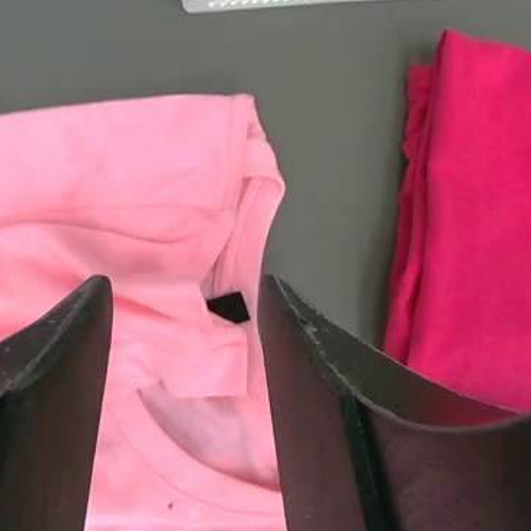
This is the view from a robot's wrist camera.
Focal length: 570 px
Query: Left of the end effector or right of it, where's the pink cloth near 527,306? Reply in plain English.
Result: Going by the photo, right.
